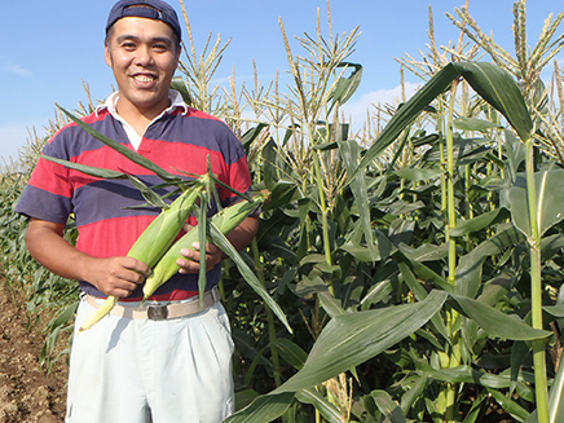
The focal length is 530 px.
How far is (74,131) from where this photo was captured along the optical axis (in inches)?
81.3

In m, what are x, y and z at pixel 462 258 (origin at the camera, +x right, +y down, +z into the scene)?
(0.68, 0.18, 2.06)

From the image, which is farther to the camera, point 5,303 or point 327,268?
point 5,303

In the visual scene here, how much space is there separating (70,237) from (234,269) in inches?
65.9

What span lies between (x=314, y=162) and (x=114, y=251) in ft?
2.86

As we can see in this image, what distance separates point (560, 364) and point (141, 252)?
4.38ft

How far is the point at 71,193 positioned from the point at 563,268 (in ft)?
7.29

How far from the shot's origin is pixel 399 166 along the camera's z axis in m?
3.20

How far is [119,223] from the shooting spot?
199 centimetres

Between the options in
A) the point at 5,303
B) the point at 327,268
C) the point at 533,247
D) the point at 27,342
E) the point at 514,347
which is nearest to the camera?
the point at 533,247

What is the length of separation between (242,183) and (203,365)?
75 cm

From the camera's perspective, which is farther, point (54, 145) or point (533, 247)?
point (54, 145)

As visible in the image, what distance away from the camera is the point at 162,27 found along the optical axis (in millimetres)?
2024

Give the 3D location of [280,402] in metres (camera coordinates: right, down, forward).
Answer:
(-0.01, 0.55, 1.52)

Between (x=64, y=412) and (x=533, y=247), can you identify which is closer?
(x=533, y=247)

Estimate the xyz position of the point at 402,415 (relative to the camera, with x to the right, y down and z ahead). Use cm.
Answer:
(43, 73, 189)

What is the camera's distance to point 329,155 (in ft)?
7.23

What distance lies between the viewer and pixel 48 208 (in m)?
2.04

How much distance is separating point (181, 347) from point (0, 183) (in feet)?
38.5

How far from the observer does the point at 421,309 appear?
1.37 meters

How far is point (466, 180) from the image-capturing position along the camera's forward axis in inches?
102

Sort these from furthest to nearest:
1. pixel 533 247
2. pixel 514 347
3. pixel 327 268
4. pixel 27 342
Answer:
pixel 27 342, pixel 327 268, pixel 514 347, pixel 533 247

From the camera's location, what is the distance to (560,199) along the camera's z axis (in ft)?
4.80
